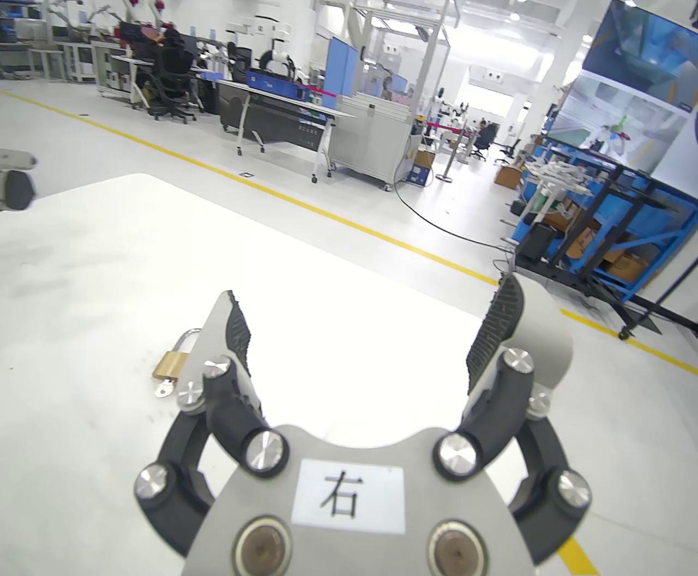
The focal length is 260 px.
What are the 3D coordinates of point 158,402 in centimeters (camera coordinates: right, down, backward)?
(-21.8, 14.4, -27.3)

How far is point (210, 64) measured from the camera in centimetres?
451.1

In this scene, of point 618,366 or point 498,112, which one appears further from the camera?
point 498,112

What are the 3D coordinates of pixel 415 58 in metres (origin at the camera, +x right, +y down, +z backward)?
(0.705, -2.484, -2.859)

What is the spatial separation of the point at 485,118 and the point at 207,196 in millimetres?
6675

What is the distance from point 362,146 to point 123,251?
331.0 cm

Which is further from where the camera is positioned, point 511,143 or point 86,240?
point 511,143

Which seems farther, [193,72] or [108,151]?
[193,72]

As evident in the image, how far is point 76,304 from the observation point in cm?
33.6

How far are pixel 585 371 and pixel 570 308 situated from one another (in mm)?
695

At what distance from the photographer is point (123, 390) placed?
0.272 meters

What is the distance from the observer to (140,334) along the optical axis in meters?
0.329

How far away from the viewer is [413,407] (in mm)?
339

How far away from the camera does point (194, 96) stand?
4.260 meters

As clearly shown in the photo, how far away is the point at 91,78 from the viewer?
4489 millimetres

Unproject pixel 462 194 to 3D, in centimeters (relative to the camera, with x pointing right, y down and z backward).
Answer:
(173.7, -127.5, -409.4)

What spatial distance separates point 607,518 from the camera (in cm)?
87.4

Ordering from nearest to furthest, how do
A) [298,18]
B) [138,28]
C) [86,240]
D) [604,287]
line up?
[86,240] → [604,287] → [138,28] → [298,18]

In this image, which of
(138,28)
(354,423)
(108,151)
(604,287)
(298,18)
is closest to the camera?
(354,423)

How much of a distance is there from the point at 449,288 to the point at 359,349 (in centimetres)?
170.9

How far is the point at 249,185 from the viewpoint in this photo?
262.1cm

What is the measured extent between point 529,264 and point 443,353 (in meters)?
2.165

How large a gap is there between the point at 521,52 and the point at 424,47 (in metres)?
4.609
